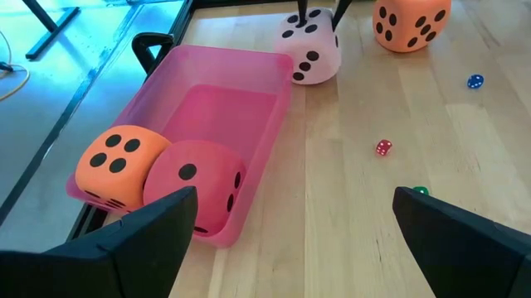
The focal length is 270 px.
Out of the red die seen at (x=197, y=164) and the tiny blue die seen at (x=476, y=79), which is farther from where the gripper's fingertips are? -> tiny blue die
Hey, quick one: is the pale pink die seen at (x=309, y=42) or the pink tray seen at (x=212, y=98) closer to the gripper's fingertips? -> pale pink die
